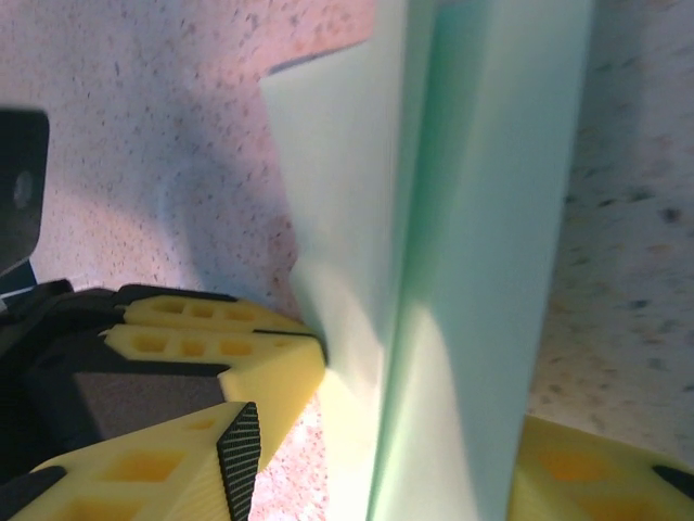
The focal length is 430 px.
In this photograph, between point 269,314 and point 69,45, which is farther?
point 69,45

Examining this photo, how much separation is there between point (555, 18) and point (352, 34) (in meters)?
0.05

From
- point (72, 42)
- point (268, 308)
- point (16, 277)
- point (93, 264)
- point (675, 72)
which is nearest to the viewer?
point (675, 72)

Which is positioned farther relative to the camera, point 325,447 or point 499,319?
point 325,447

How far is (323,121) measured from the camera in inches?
4.52

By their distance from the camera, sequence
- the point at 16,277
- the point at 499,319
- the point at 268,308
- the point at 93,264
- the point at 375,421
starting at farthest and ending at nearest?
1. the point at 16,277
2. the point at 93,264
3. the point at 268,308
4. the point at 375,421
5. the point at 499,319

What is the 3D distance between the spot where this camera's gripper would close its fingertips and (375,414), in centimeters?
4.1

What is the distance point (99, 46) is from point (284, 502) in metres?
0.24

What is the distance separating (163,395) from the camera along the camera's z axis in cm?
10.6

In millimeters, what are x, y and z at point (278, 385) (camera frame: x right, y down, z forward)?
(-20, 35, 122)

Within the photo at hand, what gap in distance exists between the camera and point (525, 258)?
0.285 ft

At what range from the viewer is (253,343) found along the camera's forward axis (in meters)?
0.13

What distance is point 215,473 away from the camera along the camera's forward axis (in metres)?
0.07

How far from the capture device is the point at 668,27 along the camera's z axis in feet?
0.20

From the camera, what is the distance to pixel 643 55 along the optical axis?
65mm

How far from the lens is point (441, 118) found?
0.09 m

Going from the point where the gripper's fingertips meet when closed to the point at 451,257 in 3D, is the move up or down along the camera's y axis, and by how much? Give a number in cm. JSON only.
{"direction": "up", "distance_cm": 3.6}

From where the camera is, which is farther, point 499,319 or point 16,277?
point 16,277

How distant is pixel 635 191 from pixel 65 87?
29.6cm

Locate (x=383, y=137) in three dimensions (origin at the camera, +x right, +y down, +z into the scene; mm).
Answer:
(8, -31, 102)

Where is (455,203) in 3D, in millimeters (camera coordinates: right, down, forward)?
(23, -13, 92)

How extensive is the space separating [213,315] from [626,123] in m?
0.12

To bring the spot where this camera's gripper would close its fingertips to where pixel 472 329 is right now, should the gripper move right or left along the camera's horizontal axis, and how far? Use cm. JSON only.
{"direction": "right", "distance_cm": 2.7}

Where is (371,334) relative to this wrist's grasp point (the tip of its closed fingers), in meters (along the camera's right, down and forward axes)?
(0.005, -0.014, 0.031)

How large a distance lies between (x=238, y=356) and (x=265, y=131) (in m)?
0.07

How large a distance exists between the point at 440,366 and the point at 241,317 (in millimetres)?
72

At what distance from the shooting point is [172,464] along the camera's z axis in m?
0.07
